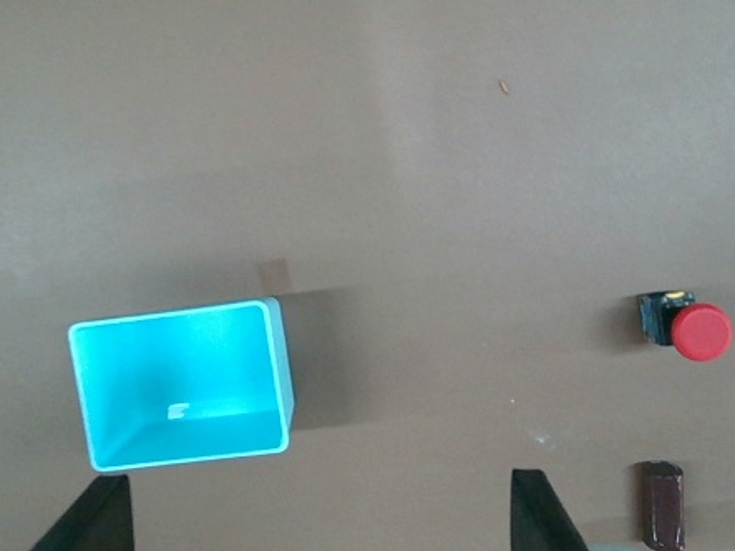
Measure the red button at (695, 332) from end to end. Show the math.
Actual size ~ 4.0 cm
Edges: (671, 332), (732, 332)
Size in the image = 732 - 671 = 61 px
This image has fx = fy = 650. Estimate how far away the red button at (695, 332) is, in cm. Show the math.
Depth = focal length * actual size / size in the image = 650 * 4.0 / 61 = 42.6 cm
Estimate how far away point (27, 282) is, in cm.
52.2
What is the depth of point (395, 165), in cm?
49.9
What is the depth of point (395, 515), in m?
0.518
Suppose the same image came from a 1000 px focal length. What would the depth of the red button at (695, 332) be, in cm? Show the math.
Depth = focal length * actual size / size in the image = 1000 * 4.0 / 61 = 65.6 cm
